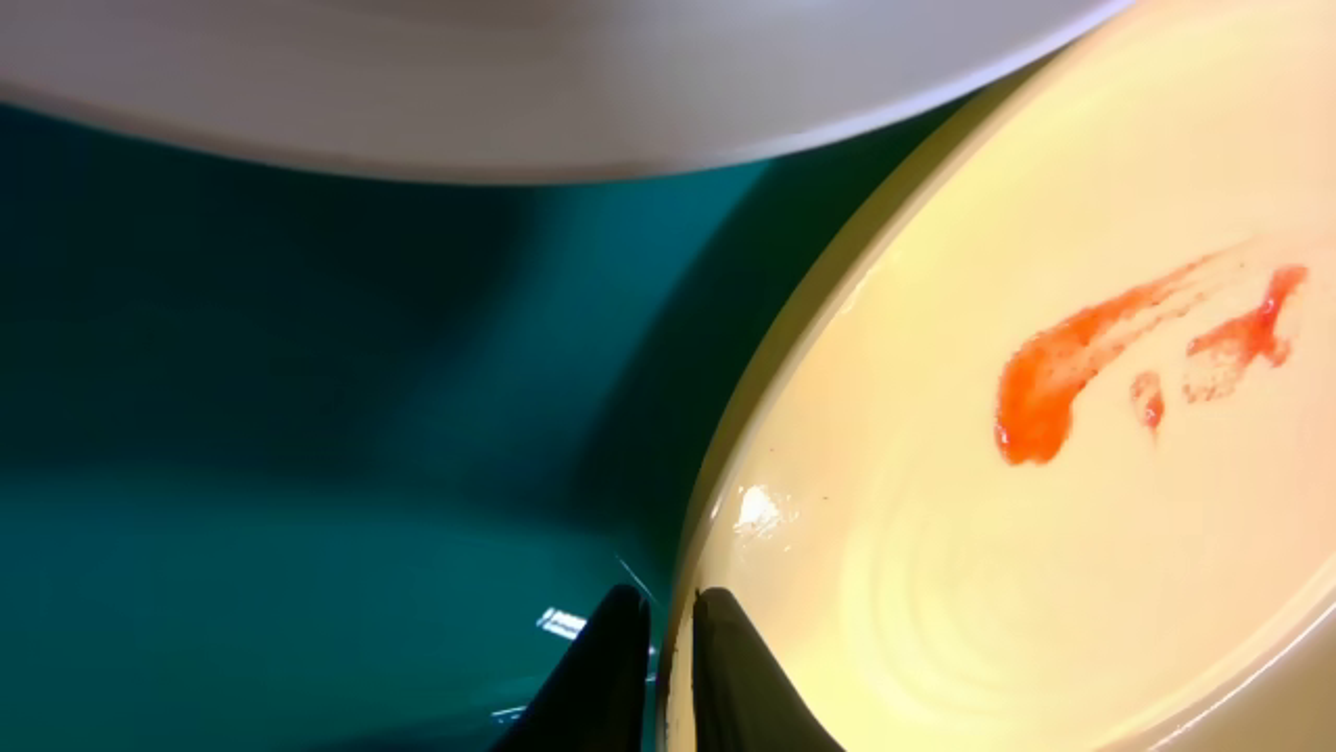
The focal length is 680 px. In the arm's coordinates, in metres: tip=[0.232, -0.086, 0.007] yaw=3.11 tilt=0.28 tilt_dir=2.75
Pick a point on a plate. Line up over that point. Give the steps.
Plate: at (1013, 519)
Spot straight below the gripper: (638, 534)
Offset right in the picture ≈ 0.071 m
Offset up in the picture ≈ -0.011 m, ignoring height (the point only appears above the landing spot because of the viewpoint)
Picture right, in the arm's axes = (cos(yaw), sin(yaw)) = (cos(3.11), sin(3.11)) = (-1.000, 0.032)
Picture up, in the arm's axes = (-sin(yaw), cos(yaw)) = (-0.032, -1.000)
Move = offset right × picture right + offset up × picture up = 0.071 × (-1.000, 0.032) + (-0.011) × (-0.032, -1.000) = (-0.071, 0.013) m
Goal = tip + move = (0.232, -0.086) + (-0.071, 0.013) = (0.161, -0.073) m
Length of the move = √((-0.071)² + 0.013²) = 0.072 m
Lined up already (within 0.02 m)? 0.072 ≥ 0.02, so no
